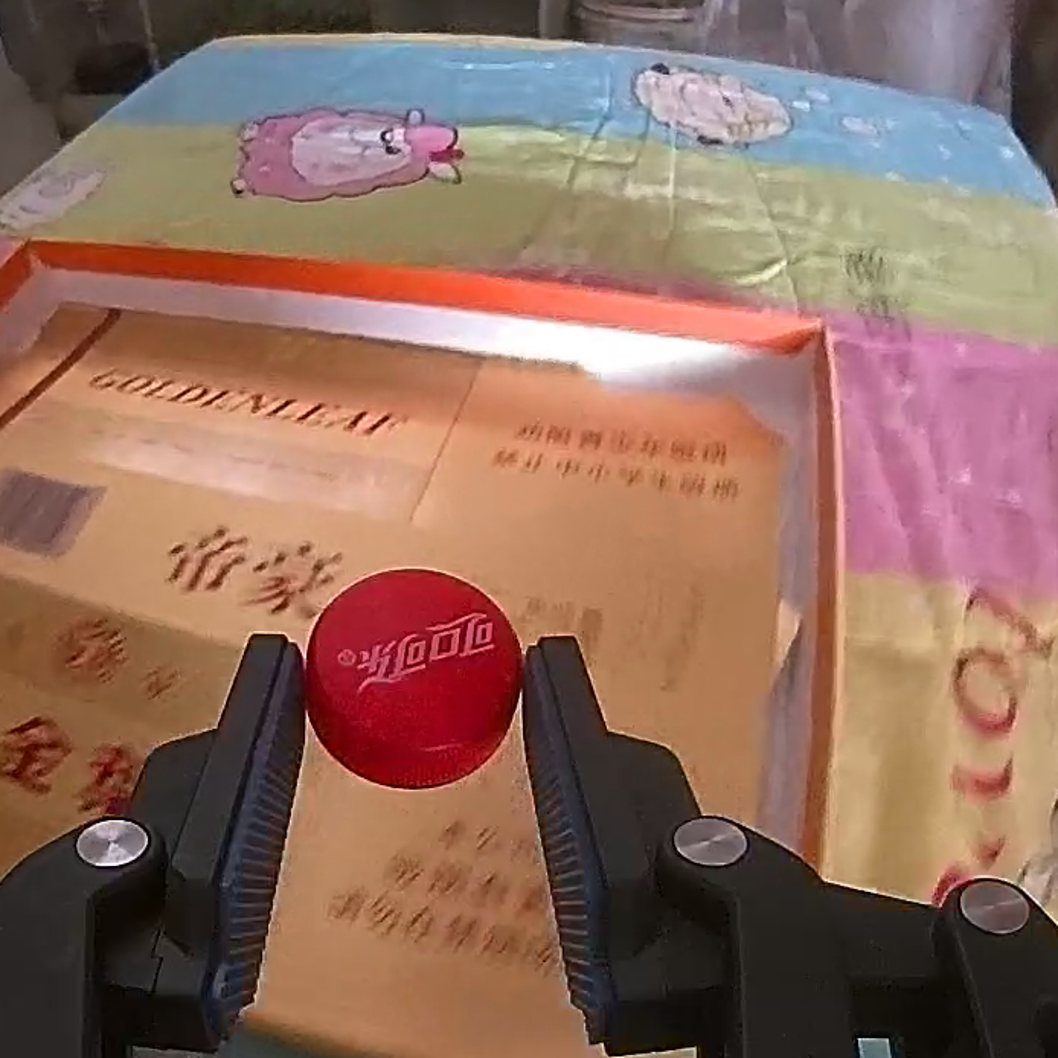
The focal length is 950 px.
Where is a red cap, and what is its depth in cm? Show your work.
Position in the image: (416, 665)
Edges: (413, 569), (413, 787)
Size in pixels = 787 - 569 = 218 px
True size ≈ 3.0 cm
Distance = focal length × true size / size in pixels = 950 × 3.0 / 218 = 13.1 cm
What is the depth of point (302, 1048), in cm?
16.3
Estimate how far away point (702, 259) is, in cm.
36.5
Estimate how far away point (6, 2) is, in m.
2.02
